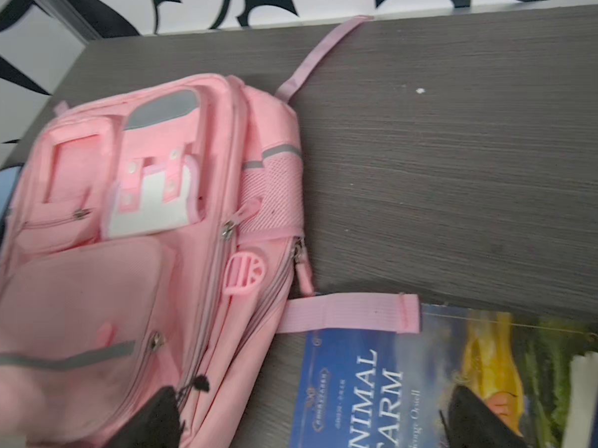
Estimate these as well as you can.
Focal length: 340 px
If I drag the grey reflective strip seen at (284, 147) straight toward the book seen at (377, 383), which way does it move in the image, left or right?
[A] left
[B] right
B
In the camera view, does sliding the grey reflective strip toward the book mean moving it right or left?
[A] left
[B] right
B
Imagine arms parked at each side of the frame. Which arm, right or left, would need to stretch more to reach the bag seen at (134, 293)?
[A] right
[B] left
A
